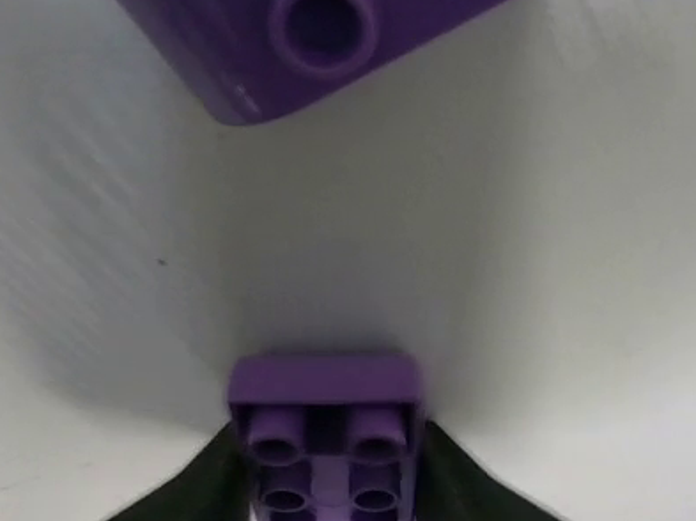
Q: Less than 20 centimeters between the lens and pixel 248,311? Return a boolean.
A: True
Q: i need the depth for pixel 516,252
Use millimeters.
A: Approx. 109 millimeters.
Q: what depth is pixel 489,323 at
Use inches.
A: Approx. 4.7 inches.
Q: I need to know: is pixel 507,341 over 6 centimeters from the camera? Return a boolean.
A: True
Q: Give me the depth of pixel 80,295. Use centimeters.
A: Approx. 11.7 centimeters.
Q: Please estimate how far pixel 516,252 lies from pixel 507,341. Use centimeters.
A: Approx. 2.1 centimeters.
